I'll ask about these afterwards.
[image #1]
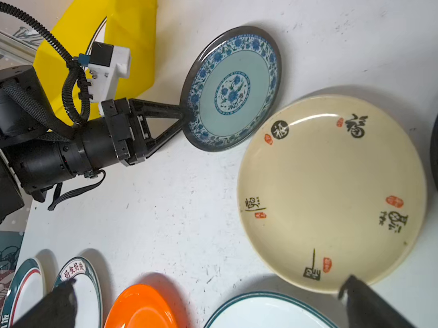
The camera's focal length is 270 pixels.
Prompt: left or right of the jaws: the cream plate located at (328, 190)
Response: Right.

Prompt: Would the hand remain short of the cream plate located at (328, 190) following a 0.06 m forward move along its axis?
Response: Yep.

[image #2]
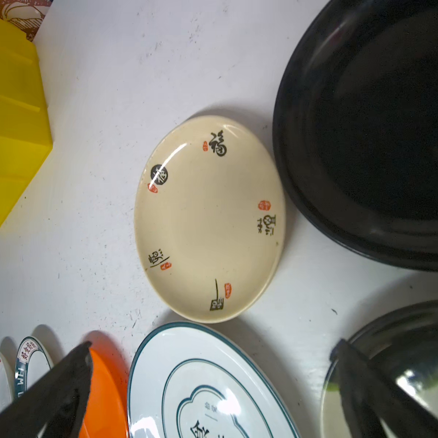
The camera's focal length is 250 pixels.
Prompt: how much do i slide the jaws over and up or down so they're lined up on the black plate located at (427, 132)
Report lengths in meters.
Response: 0.109 m to the right; 0.067 m up.

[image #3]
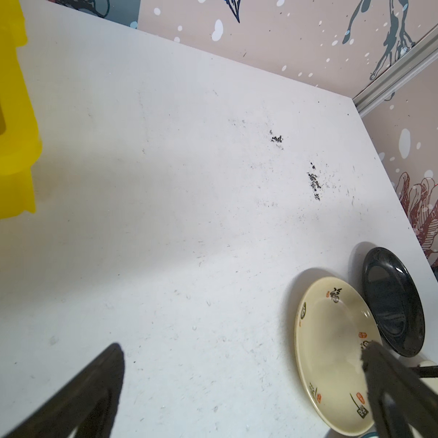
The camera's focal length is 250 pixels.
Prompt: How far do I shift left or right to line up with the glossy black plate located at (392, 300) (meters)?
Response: 0.244 m to the right.

